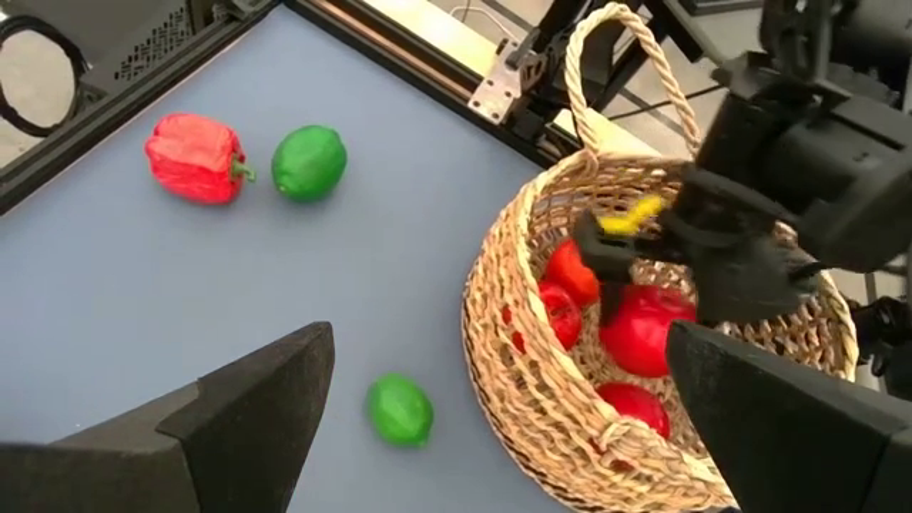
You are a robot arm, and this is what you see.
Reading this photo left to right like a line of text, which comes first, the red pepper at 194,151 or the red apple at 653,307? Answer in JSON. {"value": "the red pepper"}
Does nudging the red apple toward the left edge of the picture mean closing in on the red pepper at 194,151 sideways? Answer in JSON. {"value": "yes"}
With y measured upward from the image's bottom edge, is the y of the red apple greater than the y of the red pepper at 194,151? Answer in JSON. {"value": "no"}
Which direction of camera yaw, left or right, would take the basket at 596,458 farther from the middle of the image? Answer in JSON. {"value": "left"}
